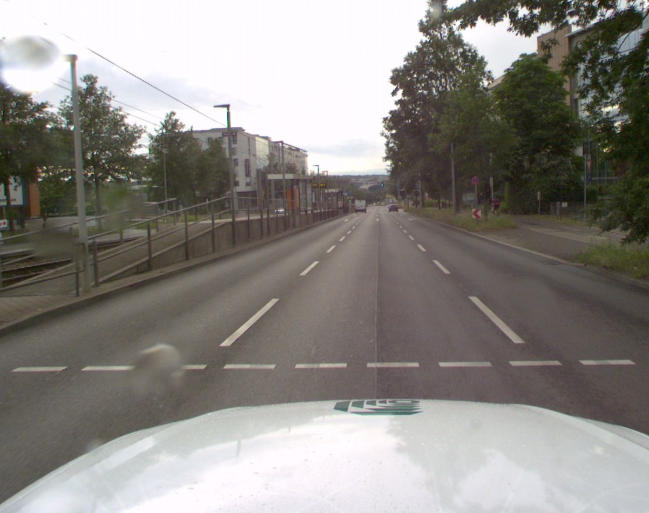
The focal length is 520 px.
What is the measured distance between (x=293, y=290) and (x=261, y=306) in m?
1.64

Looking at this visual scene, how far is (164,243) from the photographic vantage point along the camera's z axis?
14.7 metres

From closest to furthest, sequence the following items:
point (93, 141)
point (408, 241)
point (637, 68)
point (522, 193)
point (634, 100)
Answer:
point (634, 100)
point (637, 68)
point (408, 241)
point (522, 193)
point (93, 141)

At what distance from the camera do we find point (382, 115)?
40.5m

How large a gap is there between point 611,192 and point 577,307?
4.23 metres

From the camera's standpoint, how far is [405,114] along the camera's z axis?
3782 centimetres

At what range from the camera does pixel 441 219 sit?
4151cm

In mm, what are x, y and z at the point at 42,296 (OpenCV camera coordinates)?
(-4807, 640, 9599)

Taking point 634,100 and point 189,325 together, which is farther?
point 634,100

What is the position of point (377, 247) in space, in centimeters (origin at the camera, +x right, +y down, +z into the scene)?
(198, -34, 1909)

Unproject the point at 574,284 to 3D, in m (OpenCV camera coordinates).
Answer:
(4.65, 0.52, 9.44)

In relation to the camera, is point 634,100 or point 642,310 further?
point 634,100

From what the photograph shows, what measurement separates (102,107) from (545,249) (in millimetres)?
43504

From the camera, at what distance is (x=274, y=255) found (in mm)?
17030

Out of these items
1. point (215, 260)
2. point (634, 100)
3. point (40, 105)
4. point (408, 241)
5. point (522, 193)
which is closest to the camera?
point (634, 100)

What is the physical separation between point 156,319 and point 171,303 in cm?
120

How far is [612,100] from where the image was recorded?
11675 mm

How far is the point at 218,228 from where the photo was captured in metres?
18.0

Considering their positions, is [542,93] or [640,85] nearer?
[640,85]

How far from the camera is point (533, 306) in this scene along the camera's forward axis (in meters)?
7.60

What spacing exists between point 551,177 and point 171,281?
3581 centimetres

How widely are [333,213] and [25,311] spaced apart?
53786mm

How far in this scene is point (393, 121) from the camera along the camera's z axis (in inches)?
1488
